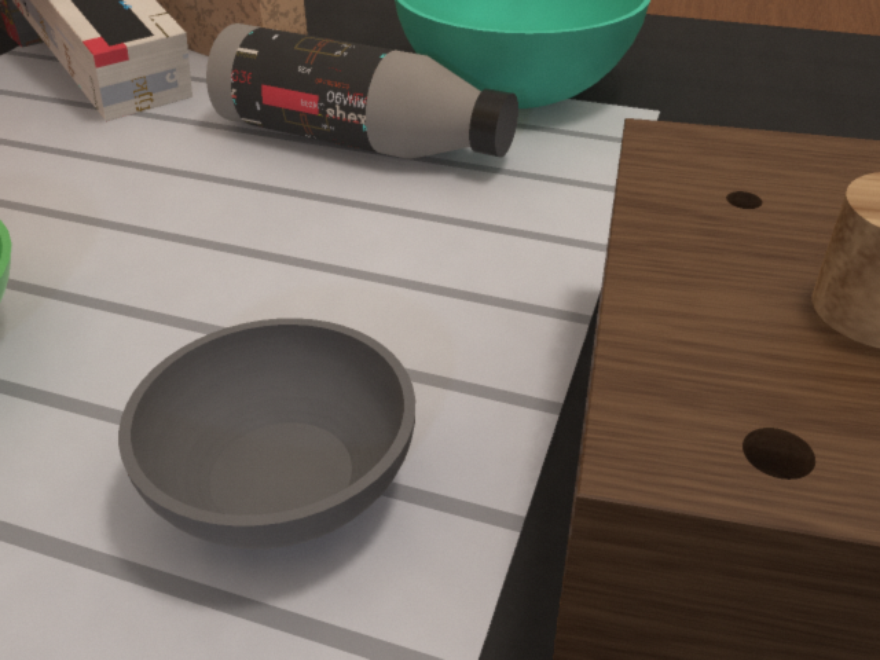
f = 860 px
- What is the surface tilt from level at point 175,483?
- ~48 deg
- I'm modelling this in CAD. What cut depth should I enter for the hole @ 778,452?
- ~13 millimeters
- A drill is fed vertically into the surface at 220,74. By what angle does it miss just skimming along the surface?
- ~21 deg
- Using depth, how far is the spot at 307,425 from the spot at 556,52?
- ~238 millimeters
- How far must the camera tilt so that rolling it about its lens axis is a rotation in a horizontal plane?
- ~51 deg
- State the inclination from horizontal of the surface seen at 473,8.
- ~60 deg
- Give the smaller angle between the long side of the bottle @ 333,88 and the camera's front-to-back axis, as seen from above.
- ~65 deg
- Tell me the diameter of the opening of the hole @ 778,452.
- ~14 millimeters
